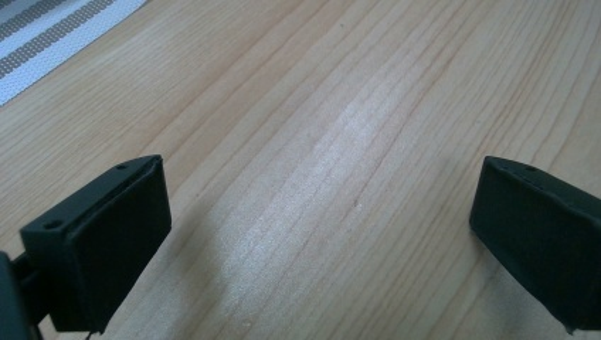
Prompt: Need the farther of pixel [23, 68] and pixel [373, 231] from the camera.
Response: The more distant is pixel [23, 68].

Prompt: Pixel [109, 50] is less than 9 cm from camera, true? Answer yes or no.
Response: No.

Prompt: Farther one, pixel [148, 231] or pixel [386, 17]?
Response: Pixel [386, 17].

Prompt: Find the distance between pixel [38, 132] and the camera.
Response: It's about 12.4 cm away.

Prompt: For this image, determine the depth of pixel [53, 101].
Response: 13.0 cm.

